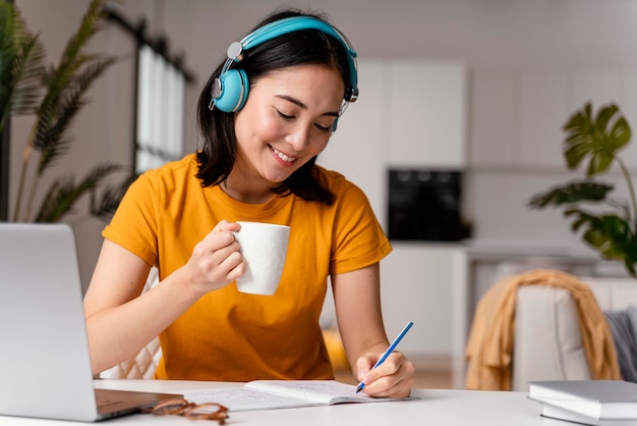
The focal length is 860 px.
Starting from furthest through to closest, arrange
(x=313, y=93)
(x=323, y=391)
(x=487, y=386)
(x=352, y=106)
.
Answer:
1. (x=352, y=106)
2. (x=487, y=386)
3. (x=313, y=93)
4. (x=323, y=391)

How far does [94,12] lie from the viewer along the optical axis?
345 centimetres

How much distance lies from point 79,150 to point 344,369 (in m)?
2.49

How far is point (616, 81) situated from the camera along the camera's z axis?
734 cm

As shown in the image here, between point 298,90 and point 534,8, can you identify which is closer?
point 298,90

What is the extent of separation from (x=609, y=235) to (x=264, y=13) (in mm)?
5247

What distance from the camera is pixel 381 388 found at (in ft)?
4.05

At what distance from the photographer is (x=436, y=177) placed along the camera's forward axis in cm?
717

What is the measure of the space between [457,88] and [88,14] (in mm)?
4176

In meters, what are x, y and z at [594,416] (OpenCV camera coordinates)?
(0.34, 0.25, 1.04)

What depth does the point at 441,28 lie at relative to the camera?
25.6 feet

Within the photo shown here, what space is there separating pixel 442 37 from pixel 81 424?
23.6 feet

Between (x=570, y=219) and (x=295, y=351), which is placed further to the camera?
(x=570, y=219)

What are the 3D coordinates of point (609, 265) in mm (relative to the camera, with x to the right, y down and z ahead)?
(2147, 387, 6340)

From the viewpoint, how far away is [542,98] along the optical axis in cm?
743

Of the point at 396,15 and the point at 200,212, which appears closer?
the point at 200,212

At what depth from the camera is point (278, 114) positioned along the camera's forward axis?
1476 mm

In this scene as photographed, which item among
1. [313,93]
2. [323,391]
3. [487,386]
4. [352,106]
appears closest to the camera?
[323,391]

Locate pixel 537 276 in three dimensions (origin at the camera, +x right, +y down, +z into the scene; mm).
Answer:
(759, 220, 2969)

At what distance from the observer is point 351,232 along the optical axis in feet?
5.51

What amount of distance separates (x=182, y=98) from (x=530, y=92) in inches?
123

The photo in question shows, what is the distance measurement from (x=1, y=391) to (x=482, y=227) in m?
6.85

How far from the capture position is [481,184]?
759 centimetres
